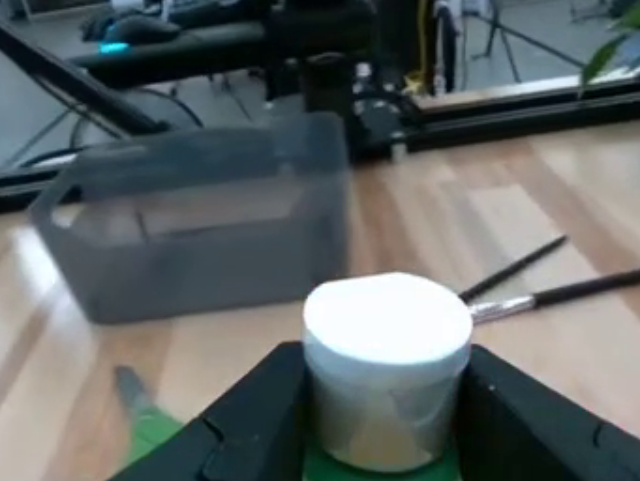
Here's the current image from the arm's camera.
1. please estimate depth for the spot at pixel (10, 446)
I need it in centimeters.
30.4 cm
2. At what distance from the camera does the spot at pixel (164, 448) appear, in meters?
0.066 m
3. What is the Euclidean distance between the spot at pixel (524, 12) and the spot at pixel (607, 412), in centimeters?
472.8 cm
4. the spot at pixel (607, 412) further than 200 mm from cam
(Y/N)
Y
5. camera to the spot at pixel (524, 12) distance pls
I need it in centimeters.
446.0 cm
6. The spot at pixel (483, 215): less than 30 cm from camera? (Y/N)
N
